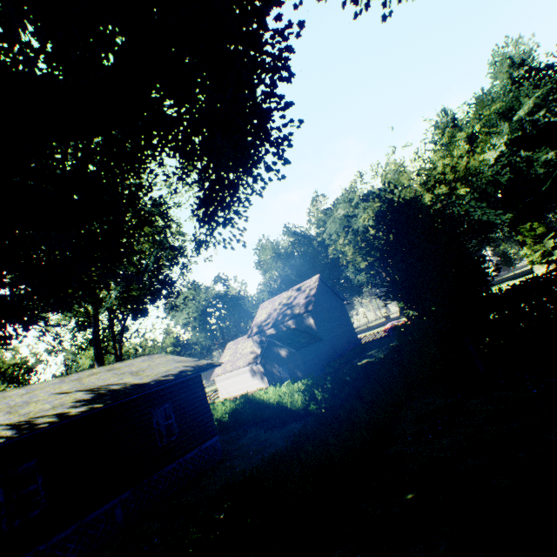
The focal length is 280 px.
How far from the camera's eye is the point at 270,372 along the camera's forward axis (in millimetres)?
30266

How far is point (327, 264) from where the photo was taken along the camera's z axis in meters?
79.8

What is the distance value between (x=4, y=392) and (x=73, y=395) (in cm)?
422

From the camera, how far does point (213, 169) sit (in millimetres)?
13508

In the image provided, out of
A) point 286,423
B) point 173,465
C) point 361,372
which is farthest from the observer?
point 286,423

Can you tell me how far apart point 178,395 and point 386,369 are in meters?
10.1

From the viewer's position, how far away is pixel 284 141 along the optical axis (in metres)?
11.5

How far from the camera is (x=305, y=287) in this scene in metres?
37.5

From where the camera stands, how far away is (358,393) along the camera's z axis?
31.8 ft

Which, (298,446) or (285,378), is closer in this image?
(298,446)

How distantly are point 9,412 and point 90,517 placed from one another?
492 centimetres

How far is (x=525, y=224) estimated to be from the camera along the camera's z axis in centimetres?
5197

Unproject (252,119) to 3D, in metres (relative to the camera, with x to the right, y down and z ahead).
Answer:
(-0.88, -5.47, 9.59)

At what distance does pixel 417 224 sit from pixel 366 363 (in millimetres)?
7993

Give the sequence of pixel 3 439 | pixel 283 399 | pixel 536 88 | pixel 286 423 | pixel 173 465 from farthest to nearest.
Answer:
pixel 536 88
pixel 283 399
pixel 286 423
pixel 173 465
pixel 3 439

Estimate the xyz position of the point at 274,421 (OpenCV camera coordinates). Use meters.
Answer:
(-0.25, 9.01, 17.53)

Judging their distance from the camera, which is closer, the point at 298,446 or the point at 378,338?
the point at 298,446

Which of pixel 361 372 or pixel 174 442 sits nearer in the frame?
pixel 174 442

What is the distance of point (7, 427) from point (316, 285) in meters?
30.5

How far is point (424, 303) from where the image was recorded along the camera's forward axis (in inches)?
431

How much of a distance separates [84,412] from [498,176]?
61.1m

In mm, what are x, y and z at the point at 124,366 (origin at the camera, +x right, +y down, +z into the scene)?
(-8859, 5095, 16062)

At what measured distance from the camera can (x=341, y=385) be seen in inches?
597
